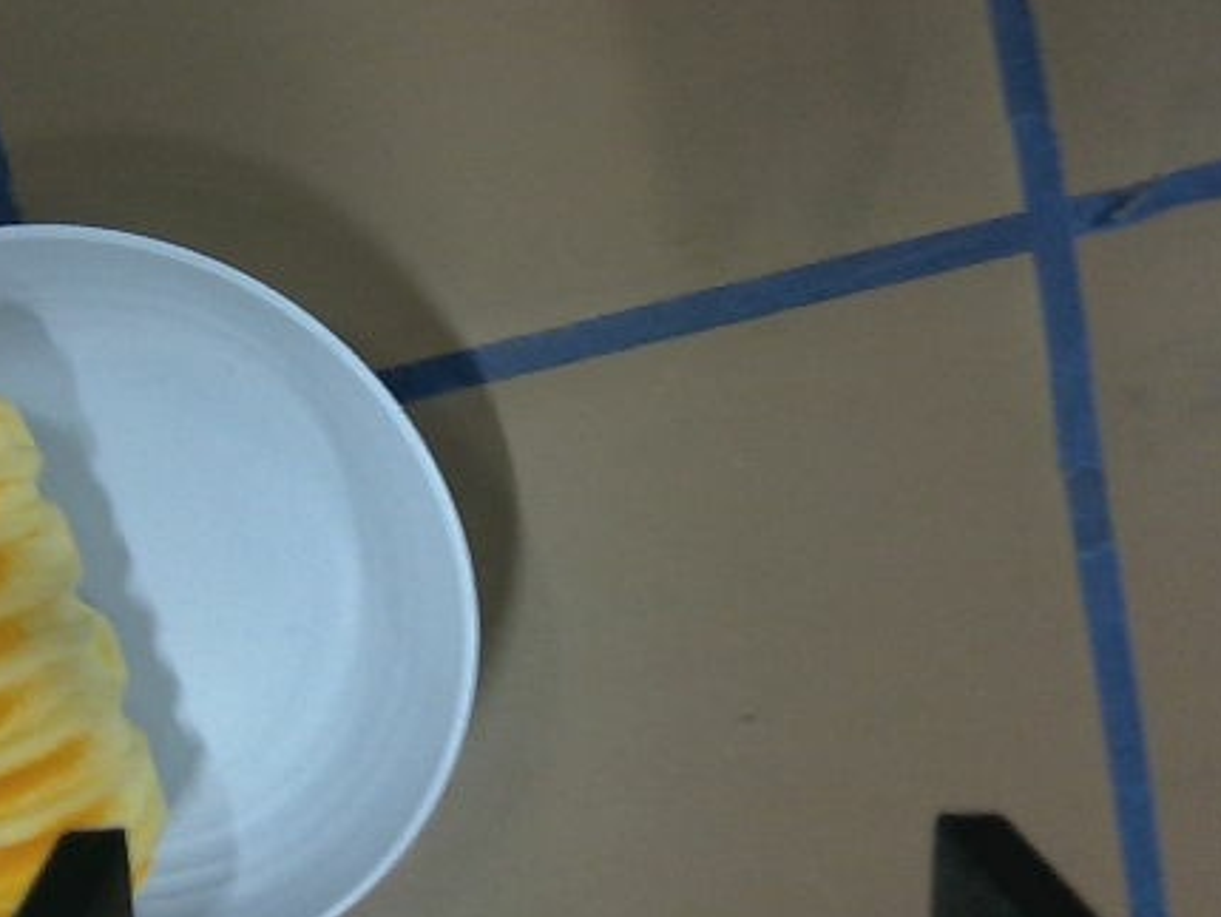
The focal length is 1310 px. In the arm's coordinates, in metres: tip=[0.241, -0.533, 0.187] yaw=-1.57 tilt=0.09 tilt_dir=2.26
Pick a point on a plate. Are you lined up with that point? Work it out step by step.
Plate: pixel (254, 498)
Going straight down, the gripper lands at: (521, 503)
Offset right in the image ≈ -0.068 m
Offset up in the image ≈ 0.002 m
Image right, in the arm's axes = (cos(yaw), sin(yaw)) = (cos(-1.57), sin(-1.57)) = (0.001, -1.000)
Image up, in the arm's axes = (-sin(yaw), cos(yaw)) = (1.000, 0.001)
Move = offset right · image right + offset up · image up = -0.068 · (0.001, -1.000) + 0.002 · (1.000, 0.001) = (0.002, 0.068) m
Goal = tip + move = (0.241, -0.533) + (0.002, 0.068) = (0.243, -0.465) m
Length of the move = √(0.002² + 0.068²) = 0.068 m
Lined up (within 0.02 m)? 0.068 ≥ 0.02, so no
